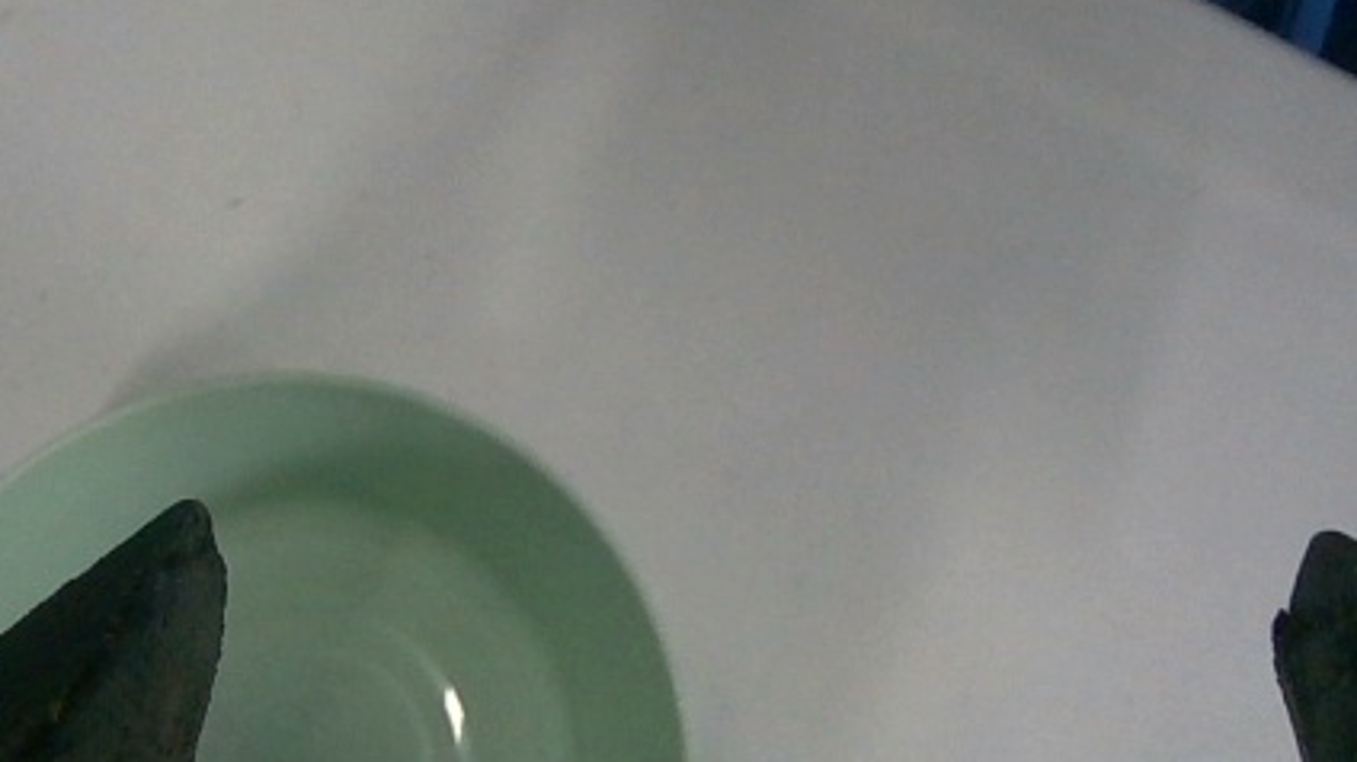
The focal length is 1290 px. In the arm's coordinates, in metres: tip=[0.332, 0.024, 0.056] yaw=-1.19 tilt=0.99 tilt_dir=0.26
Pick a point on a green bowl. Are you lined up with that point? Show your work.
Green bowl: pixel (398, 721)
Where the gripper would land, going straight down: (554, 726)
Offset right in the image ≈ -0.027 m
Offset up in the image ≈ 0.000 m
Image right, in the arm's axes = (cos(yaw), sin(yaw)) = (cos(-1.19), sin(-1.19)) = (0.372, -0.928)
Image up, in the arm's axes = (-sin(yaw), cos(yaw)) = (0.928, 0.372)
Move = offset right · image right + offset up · image up = -0.027 · (0.372, -0.928) + 0.000 · (0.928, 0.372) = (-0.010, 0.025) m
Goal = tip + move = (0.332, 0.024) + (-0.010, 0.025) = (0.322, 0.049) m
Length of the move = √((-0.010)² + 0.025²) = 0.027 m
Lined up (within 0.02 m)? 0.027 ≥ 0.02, so no
